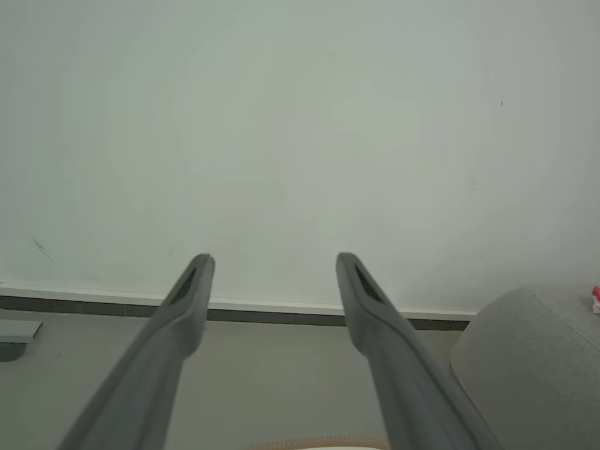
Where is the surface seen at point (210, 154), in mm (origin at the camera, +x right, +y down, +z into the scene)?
(-170, -133, 567)

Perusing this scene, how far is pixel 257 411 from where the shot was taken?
1.889ft

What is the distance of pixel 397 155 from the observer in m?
0.645

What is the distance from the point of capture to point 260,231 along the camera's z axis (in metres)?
0.663

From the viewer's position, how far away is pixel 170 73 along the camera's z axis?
0.494m

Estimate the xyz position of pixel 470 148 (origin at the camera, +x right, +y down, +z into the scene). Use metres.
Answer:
(0.349, -0.157, 0.669)

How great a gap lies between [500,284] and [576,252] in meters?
0.222

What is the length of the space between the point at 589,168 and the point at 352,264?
93.2 cm

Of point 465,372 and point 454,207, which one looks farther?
point 454,207

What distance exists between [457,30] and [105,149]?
0.657 m

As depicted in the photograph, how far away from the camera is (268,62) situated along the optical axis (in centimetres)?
52.0

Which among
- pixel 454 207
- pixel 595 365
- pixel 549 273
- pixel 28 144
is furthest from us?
pixel 549 273

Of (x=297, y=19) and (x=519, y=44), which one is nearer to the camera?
(x=297, y=19)

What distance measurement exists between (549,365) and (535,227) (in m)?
0.440

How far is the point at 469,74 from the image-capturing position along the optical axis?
1.964ft

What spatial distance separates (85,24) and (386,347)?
2.003 feet

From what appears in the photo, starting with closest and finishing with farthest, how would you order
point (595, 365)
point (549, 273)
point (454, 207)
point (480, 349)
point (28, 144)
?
point (595, 365)
point (28, 144)
point (480, 349)
point (454, 207)
point (549, 273)

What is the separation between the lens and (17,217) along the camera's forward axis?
53.8 centimetres

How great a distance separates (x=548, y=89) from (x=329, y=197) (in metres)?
0.477

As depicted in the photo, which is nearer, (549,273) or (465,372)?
(465,372)

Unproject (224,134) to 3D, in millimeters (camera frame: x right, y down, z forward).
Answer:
(-140, -167, 556)

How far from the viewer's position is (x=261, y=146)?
58.0cm

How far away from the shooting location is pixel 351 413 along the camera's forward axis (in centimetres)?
62.3
